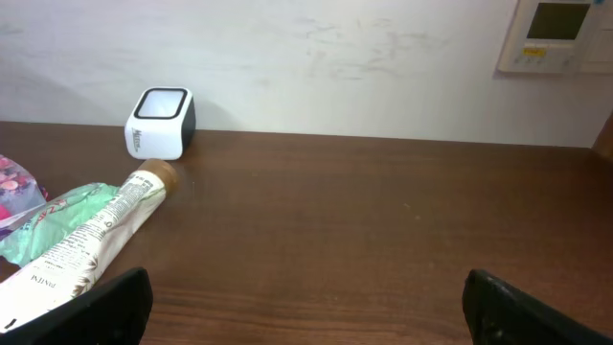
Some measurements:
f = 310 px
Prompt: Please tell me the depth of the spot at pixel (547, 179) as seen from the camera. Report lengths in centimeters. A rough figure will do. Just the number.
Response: 51

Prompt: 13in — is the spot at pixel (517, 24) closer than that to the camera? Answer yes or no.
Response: No

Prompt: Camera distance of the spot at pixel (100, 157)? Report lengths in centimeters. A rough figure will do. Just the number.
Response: 52

